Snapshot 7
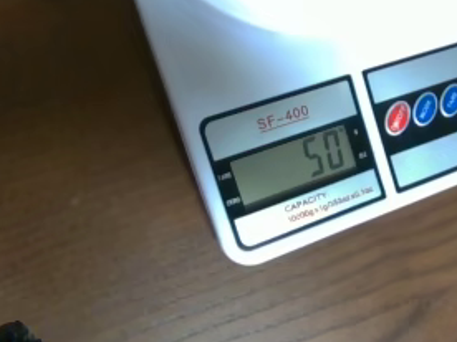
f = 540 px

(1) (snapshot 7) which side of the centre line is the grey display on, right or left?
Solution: right
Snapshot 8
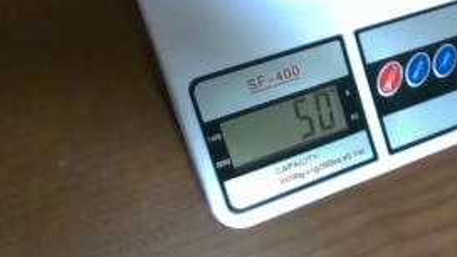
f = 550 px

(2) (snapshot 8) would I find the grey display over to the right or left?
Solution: right
